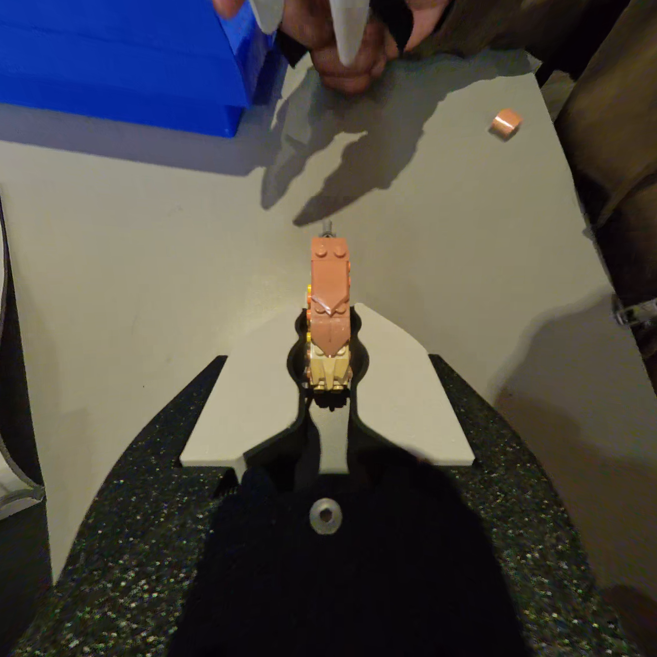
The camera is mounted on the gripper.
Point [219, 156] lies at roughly 19 centimetres from the camera.
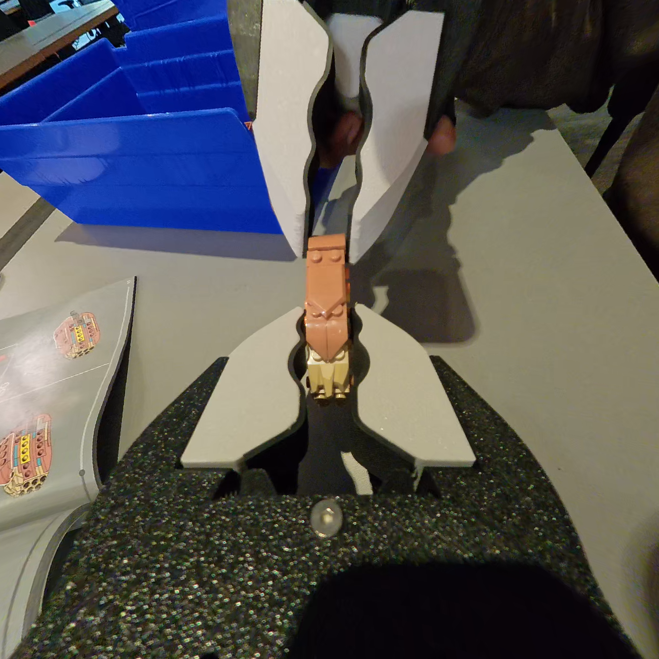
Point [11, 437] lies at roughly 17 centimetres from the camera.
